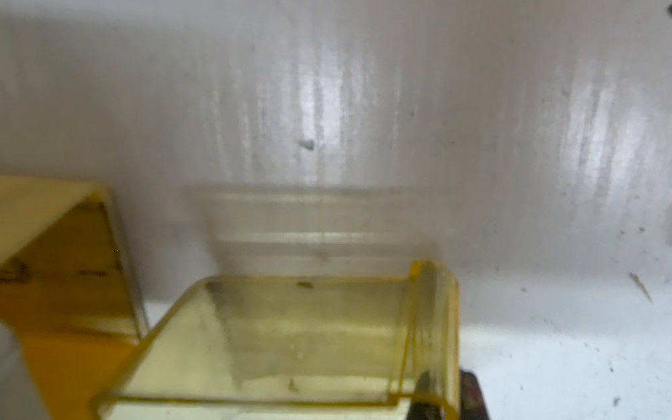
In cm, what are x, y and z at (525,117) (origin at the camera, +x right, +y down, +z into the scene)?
(3.7, -1.7, 8.1)

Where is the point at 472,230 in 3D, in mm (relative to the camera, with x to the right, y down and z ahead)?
(31, 4, 96)

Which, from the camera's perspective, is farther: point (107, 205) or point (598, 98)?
point (107, 205)

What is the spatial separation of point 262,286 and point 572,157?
0.074 m

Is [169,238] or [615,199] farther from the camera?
[169,238]

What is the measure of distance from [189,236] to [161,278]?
0.57 inches

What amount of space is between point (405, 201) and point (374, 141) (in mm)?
15

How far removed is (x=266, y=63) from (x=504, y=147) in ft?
0.159

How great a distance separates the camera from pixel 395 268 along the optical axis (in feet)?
0.346

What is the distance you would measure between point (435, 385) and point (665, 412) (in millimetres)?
80

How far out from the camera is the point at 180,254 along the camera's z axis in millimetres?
114

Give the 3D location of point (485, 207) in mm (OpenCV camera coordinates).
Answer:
(33, 0, 92)

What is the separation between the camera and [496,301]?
0.104 m

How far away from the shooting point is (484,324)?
10.8 centimetres

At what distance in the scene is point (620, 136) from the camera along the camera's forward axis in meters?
0.078

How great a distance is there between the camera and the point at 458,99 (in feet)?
0.269

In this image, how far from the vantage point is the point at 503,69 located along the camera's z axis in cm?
7.7

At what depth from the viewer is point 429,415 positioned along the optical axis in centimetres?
8.3

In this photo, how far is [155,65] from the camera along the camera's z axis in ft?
0.299

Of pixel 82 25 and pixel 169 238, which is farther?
pixel 169 238

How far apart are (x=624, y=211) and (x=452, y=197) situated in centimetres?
3.8
